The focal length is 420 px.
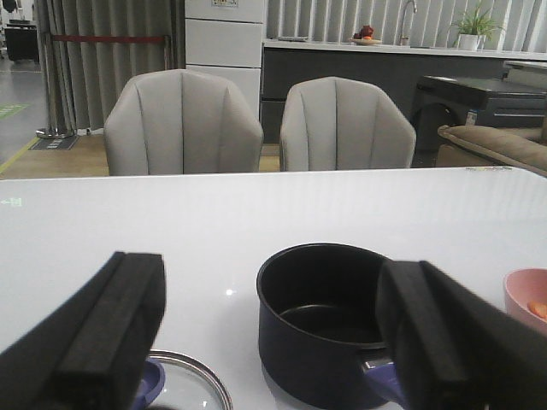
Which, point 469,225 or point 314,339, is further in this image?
point 469,225

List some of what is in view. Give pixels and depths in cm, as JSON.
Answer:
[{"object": "lid", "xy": [192, 385], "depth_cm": 40.4}, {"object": "pot", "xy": [316, 325], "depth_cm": 48.9}]

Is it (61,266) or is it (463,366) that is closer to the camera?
(463,366)

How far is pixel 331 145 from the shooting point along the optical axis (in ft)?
4.80

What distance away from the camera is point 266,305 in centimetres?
38.5

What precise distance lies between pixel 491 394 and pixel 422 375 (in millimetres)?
12

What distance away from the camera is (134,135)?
1280 mm

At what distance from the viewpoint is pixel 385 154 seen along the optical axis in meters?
1.44

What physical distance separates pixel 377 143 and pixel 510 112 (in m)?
0.90

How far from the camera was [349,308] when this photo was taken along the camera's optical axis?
0.50 metres

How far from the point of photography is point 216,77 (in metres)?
1.41

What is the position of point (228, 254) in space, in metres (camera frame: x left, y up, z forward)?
(0.069, -0.103, 0.633)

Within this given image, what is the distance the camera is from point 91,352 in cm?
7.2

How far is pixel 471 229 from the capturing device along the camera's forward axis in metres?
0.76

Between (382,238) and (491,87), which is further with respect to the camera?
(491,87)

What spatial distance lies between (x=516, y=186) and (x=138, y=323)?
3.559ft

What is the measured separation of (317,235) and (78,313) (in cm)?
64.2

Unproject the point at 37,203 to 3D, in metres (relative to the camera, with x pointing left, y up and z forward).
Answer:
(0.424, -0.032, 0.756)
